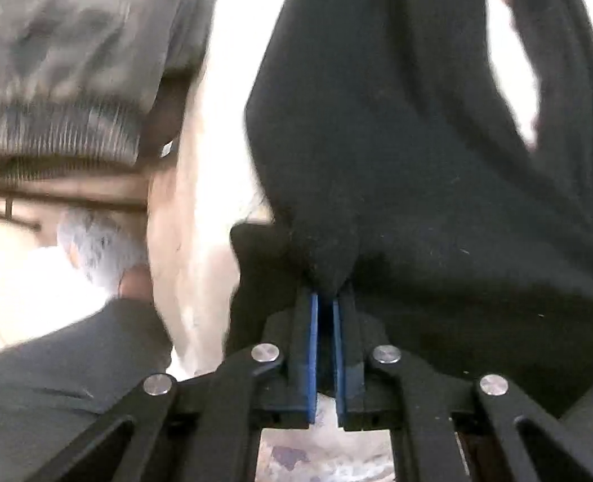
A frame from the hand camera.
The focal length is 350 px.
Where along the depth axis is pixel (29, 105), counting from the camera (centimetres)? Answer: 17.6cm
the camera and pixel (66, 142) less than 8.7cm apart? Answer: nope
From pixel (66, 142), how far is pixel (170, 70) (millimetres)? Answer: 105mm
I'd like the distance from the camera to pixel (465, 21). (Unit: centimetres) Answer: 29.0cm
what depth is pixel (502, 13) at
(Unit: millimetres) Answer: 327mm
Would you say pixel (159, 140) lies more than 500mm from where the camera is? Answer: nope
